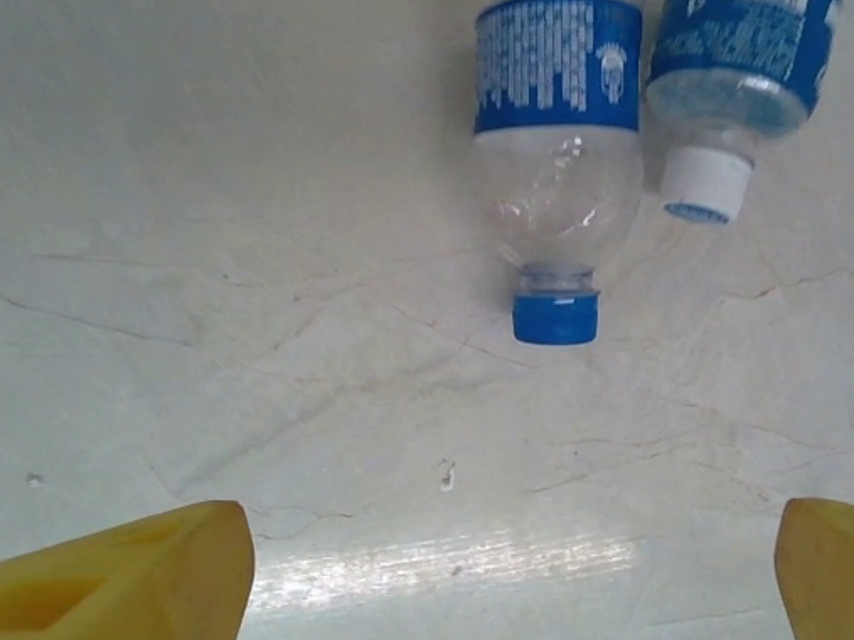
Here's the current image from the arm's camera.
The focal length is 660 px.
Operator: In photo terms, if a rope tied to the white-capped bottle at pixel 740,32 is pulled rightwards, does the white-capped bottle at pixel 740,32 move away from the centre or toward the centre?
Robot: Away from the centre.
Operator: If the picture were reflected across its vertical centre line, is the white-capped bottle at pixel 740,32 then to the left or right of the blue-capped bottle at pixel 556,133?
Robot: Left.
